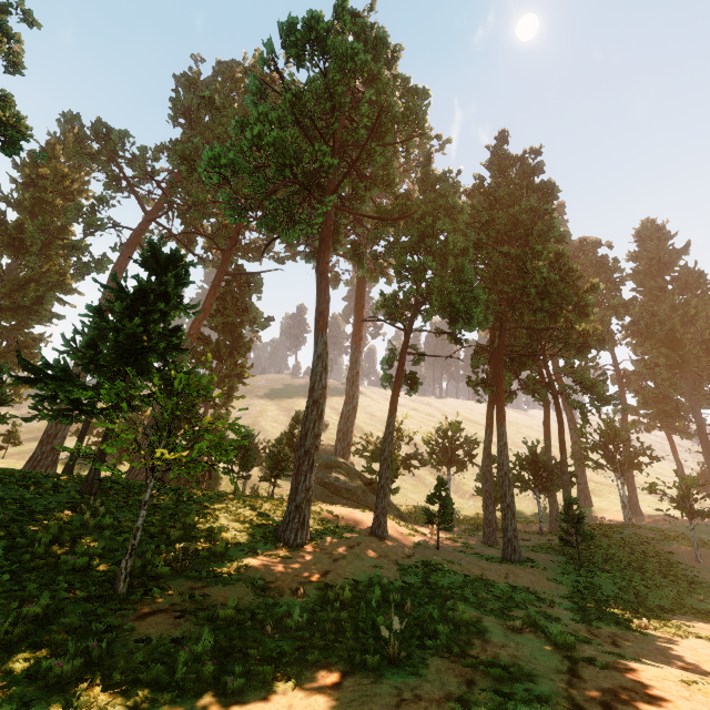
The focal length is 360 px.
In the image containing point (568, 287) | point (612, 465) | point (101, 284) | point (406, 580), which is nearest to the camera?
point (406, 580)

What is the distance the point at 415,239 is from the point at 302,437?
13442 mm

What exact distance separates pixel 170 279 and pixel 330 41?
1344cm

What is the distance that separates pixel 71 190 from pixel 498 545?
186 feet

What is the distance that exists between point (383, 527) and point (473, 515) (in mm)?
21174

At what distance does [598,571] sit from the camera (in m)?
18.8

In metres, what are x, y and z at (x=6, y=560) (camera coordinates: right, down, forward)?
(-8.27, 4.88, 8.41)

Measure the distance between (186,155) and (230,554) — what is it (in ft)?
107

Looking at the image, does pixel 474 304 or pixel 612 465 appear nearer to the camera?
pixel 474 304

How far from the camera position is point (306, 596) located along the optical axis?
9.66m

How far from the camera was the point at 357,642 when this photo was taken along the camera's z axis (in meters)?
7.59

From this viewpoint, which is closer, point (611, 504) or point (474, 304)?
point (474, 304)

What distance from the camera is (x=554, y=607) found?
1350 cm

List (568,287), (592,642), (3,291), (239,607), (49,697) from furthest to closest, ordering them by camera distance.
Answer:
(3,291)
(568,287)
(592,642)
(239,607)
(49,697)

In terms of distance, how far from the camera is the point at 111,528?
11.1 metres

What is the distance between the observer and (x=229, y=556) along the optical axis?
11.2 metres

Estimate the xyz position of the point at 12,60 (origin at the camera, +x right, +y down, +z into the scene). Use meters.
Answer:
(-18.00, -15.49, 18.67)

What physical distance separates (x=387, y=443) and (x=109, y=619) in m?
13.9

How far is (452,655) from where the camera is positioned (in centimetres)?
734

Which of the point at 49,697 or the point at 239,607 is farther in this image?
the point at 239,607

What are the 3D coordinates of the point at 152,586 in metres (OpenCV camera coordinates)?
(-4.93, 5.63, 8.65)

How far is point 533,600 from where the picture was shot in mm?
13805

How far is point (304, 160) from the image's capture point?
17.2 m
